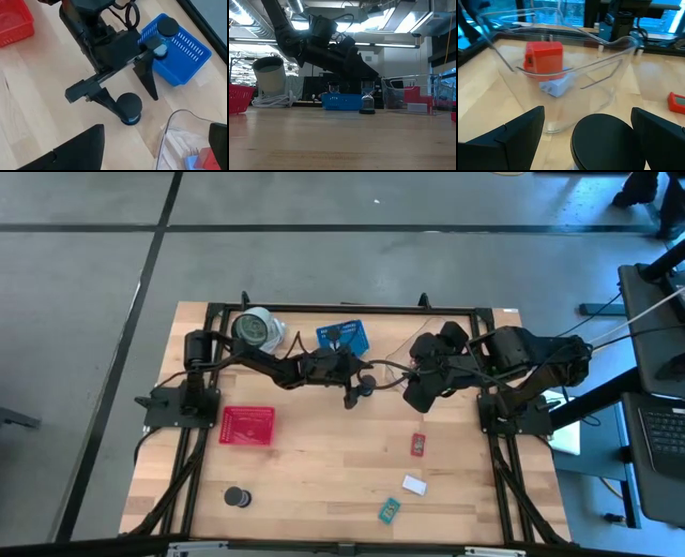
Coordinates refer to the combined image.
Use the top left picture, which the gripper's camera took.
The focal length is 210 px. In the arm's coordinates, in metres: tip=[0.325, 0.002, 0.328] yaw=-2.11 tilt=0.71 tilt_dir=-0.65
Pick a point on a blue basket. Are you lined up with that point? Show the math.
Blue basket: at (183, 47)
Where the gripper would land, going straight down: (128, 163)
Error right in the picture ≈ 0.127 m
Error up in the picture ≈ 0.278 m
Picture right, in the arm's axes = (cos(yaw), sin(yaw)) = (cos(-2.11), sin(-2.11)) = (-0.513, -0.858)
Picture up, in the arm's axes = (-sin(yaw), cos(yaw)) = (0.858, -0.513)
Move = error right × picture right + error up × picture up = 0.127 × (-0.513, -0.858) + 0.278 × (0.858, -0.513) = (0.173, -0.252) m
Goal = tip + move = (0.325, 0.002) + (0.173, -0.252) = (0.498, -0.250) m
Length of the move = √(0.173² + (-0.252)²) = 0.306 m
Lined up (within 0.02 m)? 0.306 ≥ 0.02, so no
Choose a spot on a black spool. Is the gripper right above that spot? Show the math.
Black spool: at (167, 26)
Where the gripper would land, going straight down: (128, 163)
Error right in the picture ≈ 0.068 m
Error up in the picture ≈ 0.263 m
Picture right, in the arm's axes = (cos(yaw), sin(yaw)) = (cos(-2.11), sin(-2.11)) = (-0.513, -0.858)
Picture up, in the arm's axes = (-sin(yaw), cos(yaw)) = (0.858, -0.513)
Move = error right × picture right + error up × picture up = 0.068 × (-0.513, -0.858) + 0.263 × (0.858, -0.513) = (0.191, -0.193) m
Goal = tip + move = (0.325, 0.002) + (0.191, -0.193) = (0.516, -0.191) m
Length of the move = √(0.191² + (-0.193)²) = 0.272 m
Lined up (within 0.02 m)? 0.272 ≥ 0.02, so no
